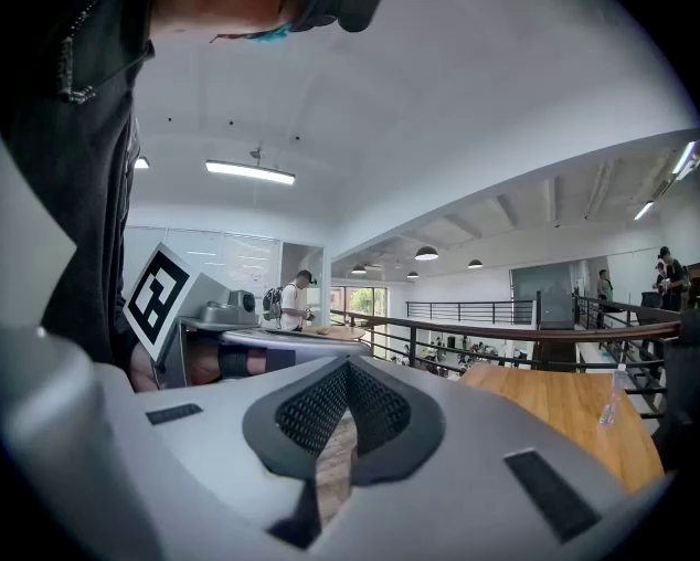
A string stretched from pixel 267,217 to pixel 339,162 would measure 1.7 metres.
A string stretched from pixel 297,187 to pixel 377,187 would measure 1.9 metres.
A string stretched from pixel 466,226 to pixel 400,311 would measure 4.8 metres.
